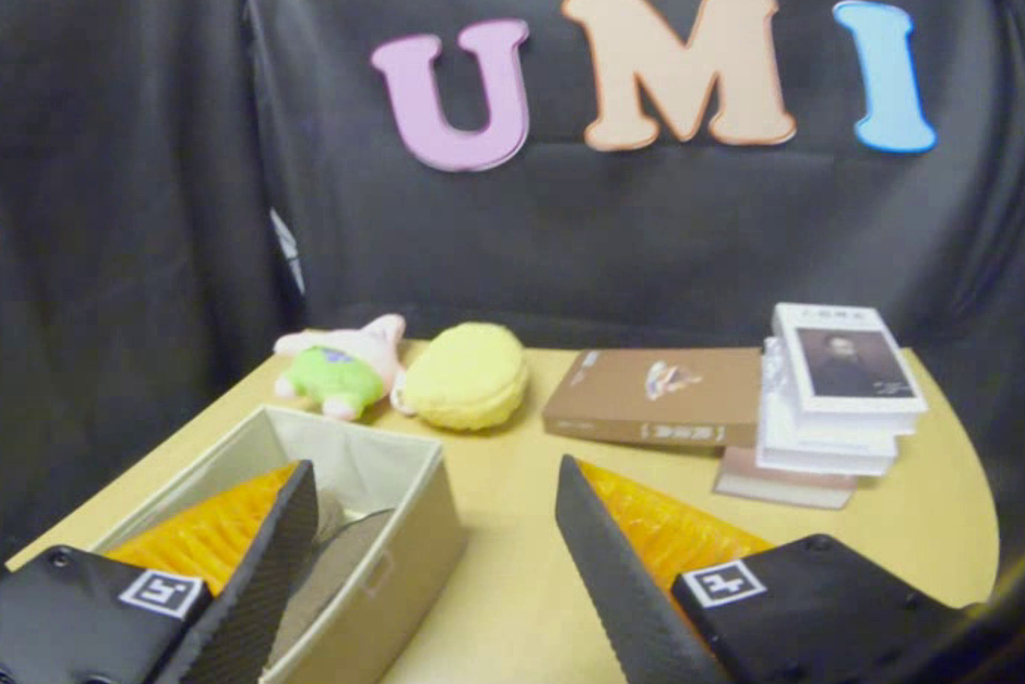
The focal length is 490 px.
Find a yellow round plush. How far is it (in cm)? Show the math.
Location: (462, 377)
Endpoints: (405, 376), (527, 376)
Size in the image = 527 − 405 = 122 px
Actual size ≈ 16.0 cm
Distance from the camera = focal length × actual size ÷ size in the image = 490 × 16.0 ÷ 122 = 64.3 cm
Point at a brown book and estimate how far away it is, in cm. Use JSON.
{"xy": [653, 396], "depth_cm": 55.2}
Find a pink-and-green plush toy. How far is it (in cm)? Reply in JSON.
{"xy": [341, 365], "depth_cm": 65.9}
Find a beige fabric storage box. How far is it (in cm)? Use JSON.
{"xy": [386, 576], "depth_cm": 28.5}
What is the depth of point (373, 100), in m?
0.95
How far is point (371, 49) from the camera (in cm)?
89.9
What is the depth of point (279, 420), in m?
0.45
